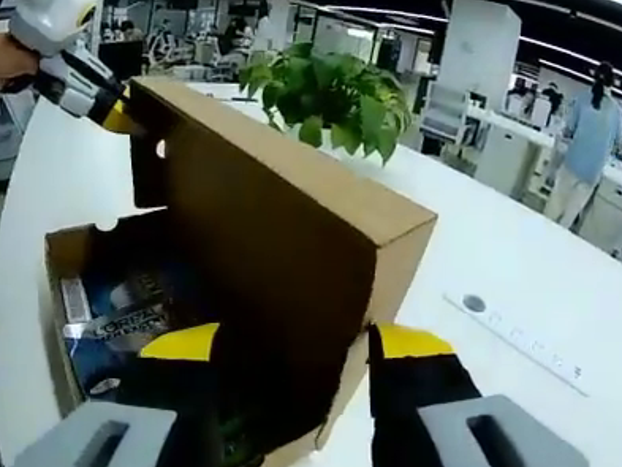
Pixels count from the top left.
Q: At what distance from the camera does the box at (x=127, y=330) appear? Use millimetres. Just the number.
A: 236
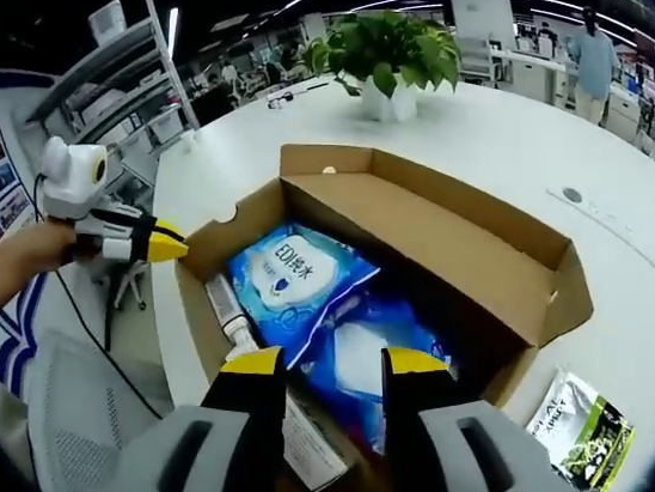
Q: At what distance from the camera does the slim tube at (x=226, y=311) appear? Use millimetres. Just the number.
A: 240
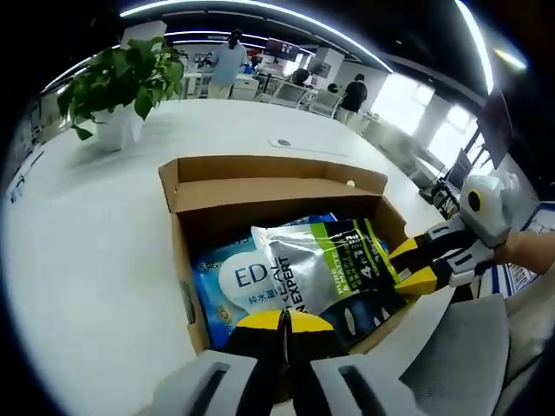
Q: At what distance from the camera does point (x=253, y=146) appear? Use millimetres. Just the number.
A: 437
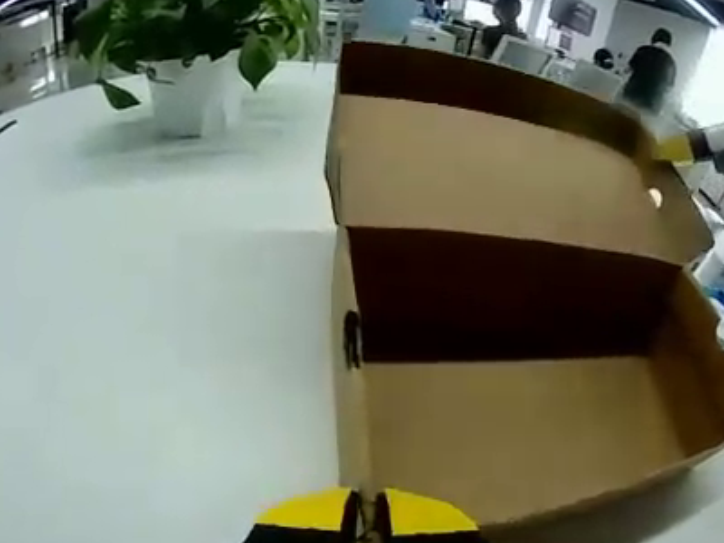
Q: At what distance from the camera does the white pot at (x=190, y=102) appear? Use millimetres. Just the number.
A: 458
